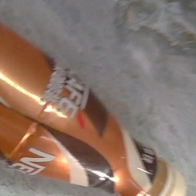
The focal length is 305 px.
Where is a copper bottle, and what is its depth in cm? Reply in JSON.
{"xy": [28, 117], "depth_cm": 12.9}
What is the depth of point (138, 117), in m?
0.20
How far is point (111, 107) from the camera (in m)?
0.20
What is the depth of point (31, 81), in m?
0.13
